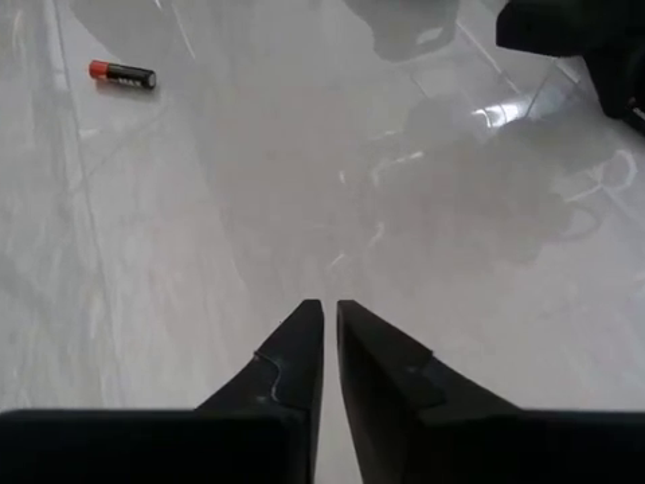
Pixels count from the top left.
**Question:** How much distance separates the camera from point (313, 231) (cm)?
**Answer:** around 26.8 cm

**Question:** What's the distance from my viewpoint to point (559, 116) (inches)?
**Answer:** around 13.3 in

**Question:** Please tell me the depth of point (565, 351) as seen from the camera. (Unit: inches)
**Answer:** around 9.5 in

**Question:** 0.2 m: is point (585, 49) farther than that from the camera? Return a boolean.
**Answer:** true

